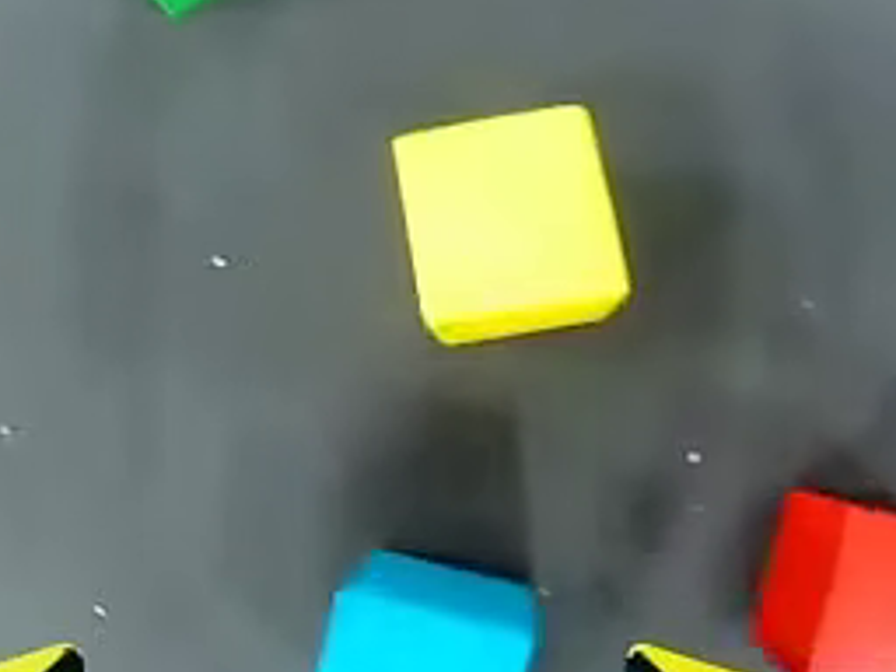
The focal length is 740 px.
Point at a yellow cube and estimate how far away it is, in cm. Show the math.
Pixel: (512, 222)
Edge pixels: (406, 243), (613, 208)
Size in the image = √((613 - 406)² + (243 - 208)²) = 210 px
Actual size ≈ 3.1 cm
Distance = focal length · actual size / size in the image = 740 · 3.1 / 210 = 10.9 cm
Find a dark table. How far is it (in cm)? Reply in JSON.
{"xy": [358, 110], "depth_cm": 14.0}
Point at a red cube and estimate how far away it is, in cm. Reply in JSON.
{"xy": [873, 596], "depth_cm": 9.2}
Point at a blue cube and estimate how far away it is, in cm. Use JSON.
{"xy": [421, 670], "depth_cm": 10.4}
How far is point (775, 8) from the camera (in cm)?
12.4
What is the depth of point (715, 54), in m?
0.13
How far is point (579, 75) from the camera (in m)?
0.13
